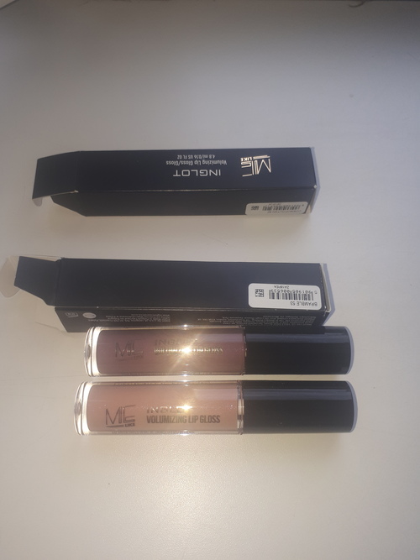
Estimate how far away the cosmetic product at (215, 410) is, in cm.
15.9
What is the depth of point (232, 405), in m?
0.150
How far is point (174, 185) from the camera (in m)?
0.186
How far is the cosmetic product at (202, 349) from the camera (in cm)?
16.8
